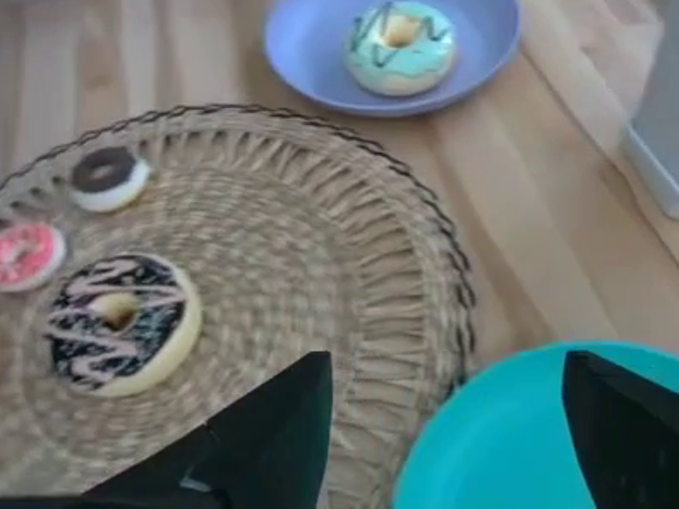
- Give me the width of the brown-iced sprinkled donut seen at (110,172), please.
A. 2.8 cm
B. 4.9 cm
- B.
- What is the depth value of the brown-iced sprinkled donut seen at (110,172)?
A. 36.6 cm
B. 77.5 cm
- A.
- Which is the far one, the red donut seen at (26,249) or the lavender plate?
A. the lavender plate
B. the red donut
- A.
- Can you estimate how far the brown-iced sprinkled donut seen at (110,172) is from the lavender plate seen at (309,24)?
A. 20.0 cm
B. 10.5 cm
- A.
